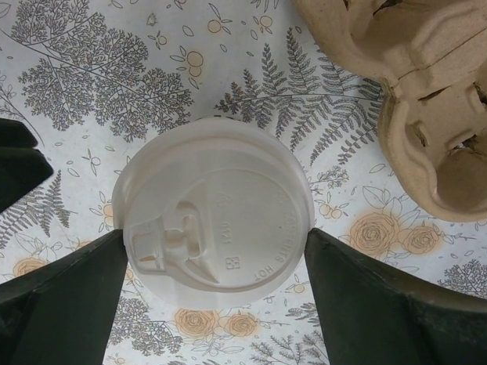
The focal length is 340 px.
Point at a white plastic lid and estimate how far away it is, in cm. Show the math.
Pixel: (212, 199)
Edge pixels: (126, 250), (305, 177)
Apparent size = √((305 − 126)² + (250 − 177)²) = 193 px
Actual size ≈ 8.0 cm
Distance from the camera = focal length × actual size ÷ apparent size = 340 × 8.0 ÷ 193 = 14.1 cm
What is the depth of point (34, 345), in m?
0.076
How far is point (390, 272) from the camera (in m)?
0.095
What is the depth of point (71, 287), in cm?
9.4
